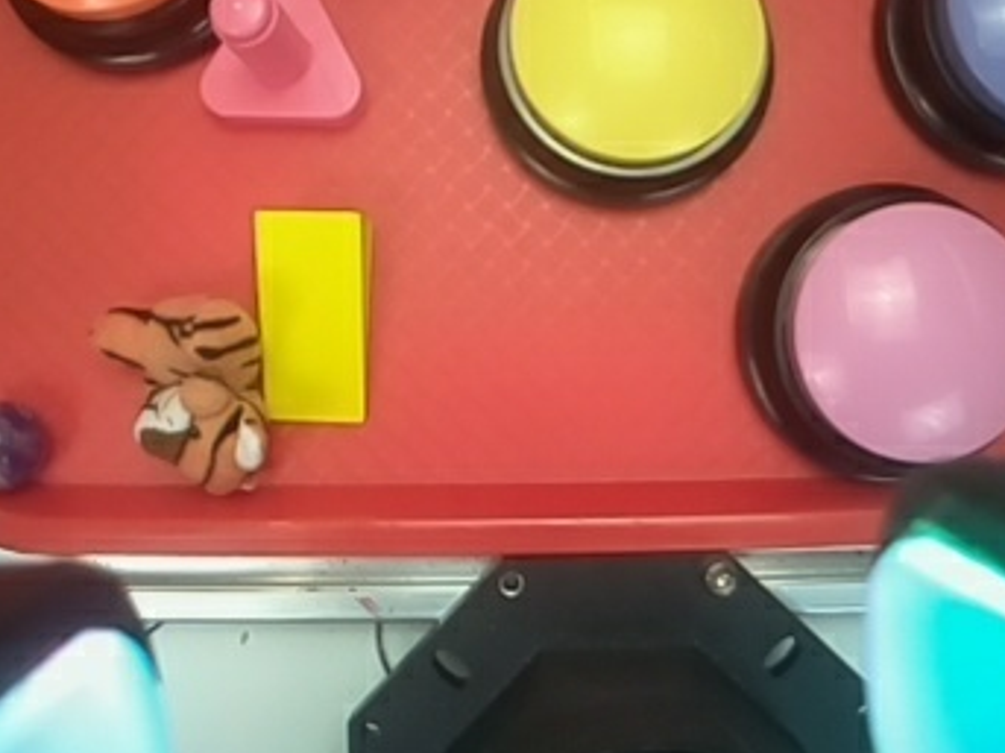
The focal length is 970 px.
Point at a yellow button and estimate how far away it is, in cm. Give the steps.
Pixel: (634, 42)
Opposite edges: (502, 42), (769, 42)
Span in the image = 769 - 502 = 267 px
Real span ≈ 7.4 cm
Depth = focal length · real span / span in the image = 970 · 7.4 / 267 = 26.9 cm
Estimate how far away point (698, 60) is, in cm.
26.4
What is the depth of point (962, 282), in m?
0.26
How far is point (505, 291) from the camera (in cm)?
29.8
